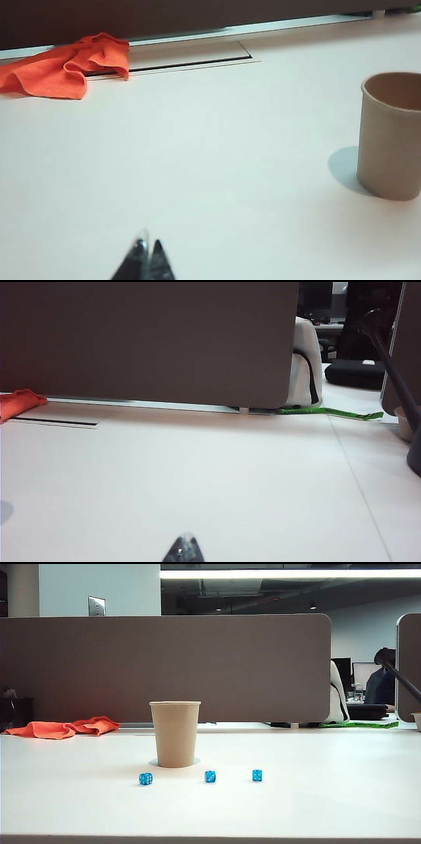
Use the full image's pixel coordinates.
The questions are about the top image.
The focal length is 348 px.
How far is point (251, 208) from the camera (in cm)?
30.5
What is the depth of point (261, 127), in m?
0.416
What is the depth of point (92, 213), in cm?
31.4
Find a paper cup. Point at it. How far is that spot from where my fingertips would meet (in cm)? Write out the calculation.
Where the fingertips would meet: pixel (146, 253), depth ≈ 9.5 cm
Paper cup: pixel (389, 136), depth ≈ 27.4 cm
Ahead = object depth - fingertip depth = 27.4 - 9.5 = 17.9 cm
Right of the fingertips ≈ 17.2 cm
Down from the fingertips ≈ -2.0 cm
Total distance = √(ahead² + right² + down²) = √(17.9² + 17.2² + (-2.0)²) = 24.9 cm
